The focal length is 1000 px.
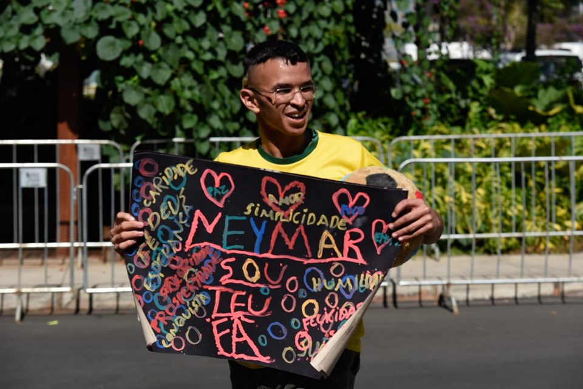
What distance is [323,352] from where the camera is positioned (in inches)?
118

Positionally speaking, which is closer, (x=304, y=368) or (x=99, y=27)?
(x=304, y=368)

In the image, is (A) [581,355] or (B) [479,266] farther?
(B) [479,266]

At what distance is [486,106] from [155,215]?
9489mm

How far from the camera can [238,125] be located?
373 inches

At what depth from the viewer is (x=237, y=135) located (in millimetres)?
9641

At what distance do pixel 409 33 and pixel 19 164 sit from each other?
16.5 ft

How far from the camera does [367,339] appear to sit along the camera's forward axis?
7.04 metres

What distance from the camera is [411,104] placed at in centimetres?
1139

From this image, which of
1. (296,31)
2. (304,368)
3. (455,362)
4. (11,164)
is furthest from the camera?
(296,31)

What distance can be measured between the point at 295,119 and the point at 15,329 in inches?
191

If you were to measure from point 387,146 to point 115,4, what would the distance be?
3.21 metres

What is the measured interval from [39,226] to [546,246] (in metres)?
5.51

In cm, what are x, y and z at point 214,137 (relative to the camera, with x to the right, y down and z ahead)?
(-72, -53, 923)

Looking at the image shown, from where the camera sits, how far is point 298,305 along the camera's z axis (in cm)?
307

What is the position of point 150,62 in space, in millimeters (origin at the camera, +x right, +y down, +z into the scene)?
(-1282, -1197, 9047)

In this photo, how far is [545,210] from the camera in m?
9.98

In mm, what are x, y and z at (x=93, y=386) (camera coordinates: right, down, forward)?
(-1169, 1135, 5875)

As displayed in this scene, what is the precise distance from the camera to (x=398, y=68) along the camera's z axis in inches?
480

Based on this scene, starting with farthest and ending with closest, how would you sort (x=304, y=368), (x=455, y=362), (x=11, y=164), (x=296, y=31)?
(x=296, y=31), (x=11, y=164), (x=455, y=362), (x=304, y=368)

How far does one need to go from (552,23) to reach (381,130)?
101ft

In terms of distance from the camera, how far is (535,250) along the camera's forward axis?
980cm
